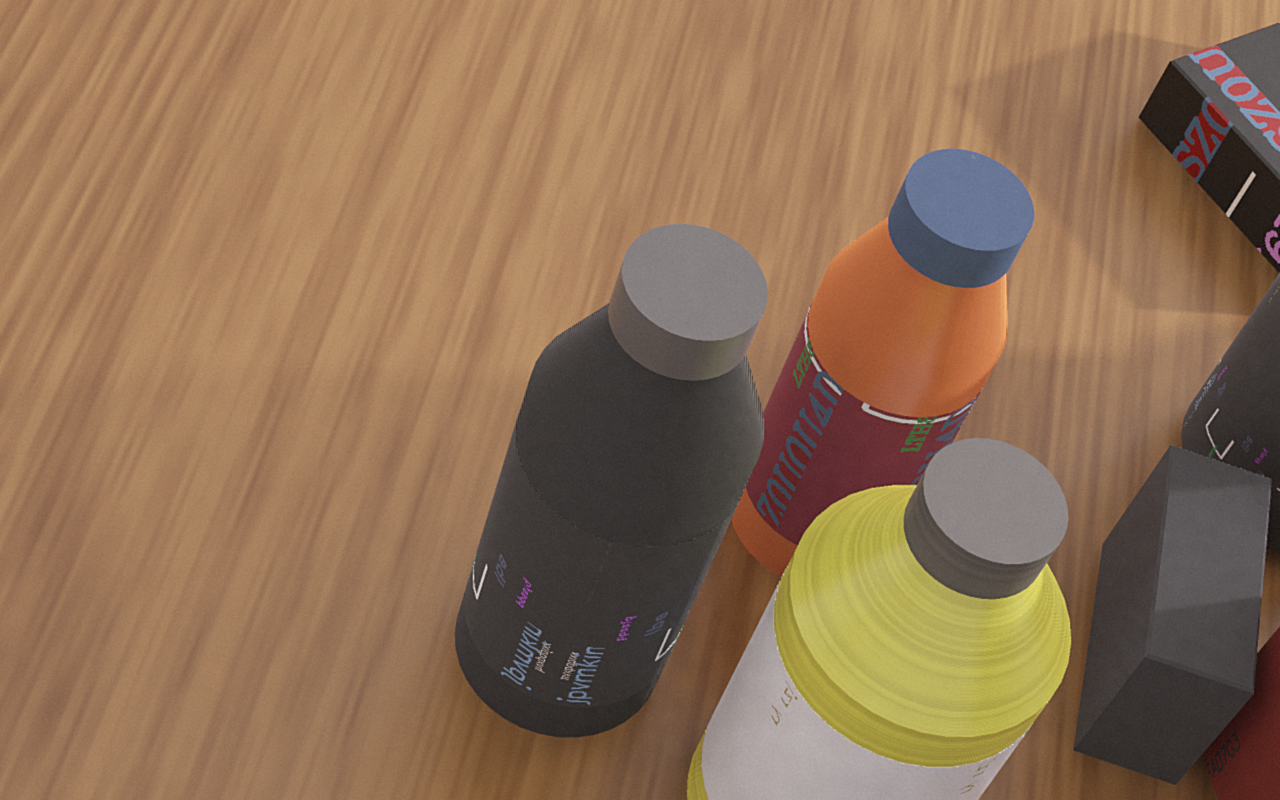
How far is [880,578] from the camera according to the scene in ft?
1.538

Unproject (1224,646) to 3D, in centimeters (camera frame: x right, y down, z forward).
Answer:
(14.0, 5.9, 55.6)

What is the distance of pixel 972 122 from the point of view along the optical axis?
71.9 centimetres

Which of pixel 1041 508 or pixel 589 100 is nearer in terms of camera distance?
pixel 1041 508

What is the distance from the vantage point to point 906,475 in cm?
56.3

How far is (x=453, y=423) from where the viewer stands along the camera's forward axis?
606 millimetres

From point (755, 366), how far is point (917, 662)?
186 mm

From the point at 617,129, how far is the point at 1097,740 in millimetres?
228

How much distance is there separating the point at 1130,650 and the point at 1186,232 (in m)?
0.190

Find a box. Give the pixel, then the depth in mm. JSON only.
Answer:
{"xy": [1175, 616], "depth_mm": 559}

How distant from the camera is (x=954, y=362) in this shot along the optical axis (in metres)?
0.530

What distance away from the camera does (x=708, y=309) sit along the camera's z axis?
1.506 ft

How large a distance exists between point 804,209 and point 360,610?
0.640 feet

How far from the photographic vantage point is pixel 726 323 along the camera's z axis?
1.502 feet

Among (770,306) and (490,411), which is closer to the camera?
(490,411)

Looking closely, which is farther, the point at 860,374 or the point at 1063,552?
the point at 1063,552

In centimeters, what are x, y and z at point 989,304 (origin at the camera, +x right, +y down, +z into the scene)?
(7.9, -2.2, 52.7)

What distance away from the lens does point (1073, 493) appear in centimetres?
63.8
